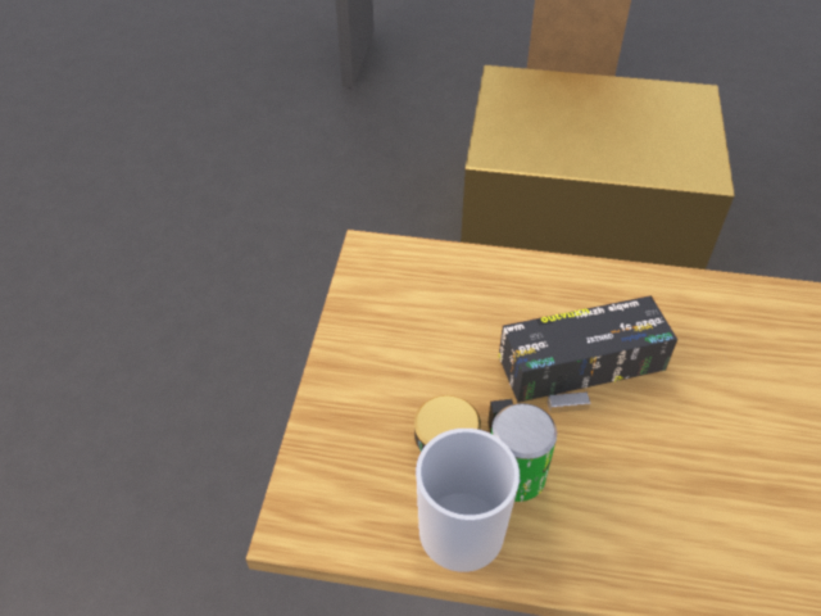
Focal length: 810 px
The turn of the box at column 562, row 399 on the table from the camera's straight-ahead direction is 84°.
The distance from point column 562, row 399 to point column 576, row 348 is 7.1 cm.
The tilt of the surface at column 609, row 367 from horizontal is 90°.
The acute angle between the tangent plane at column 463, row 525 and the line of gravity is 1°.
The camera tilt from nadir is 41°.
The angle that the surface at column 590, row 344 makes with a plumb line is 90°.
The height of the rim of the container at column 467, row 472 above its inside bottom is 13.2 cm.
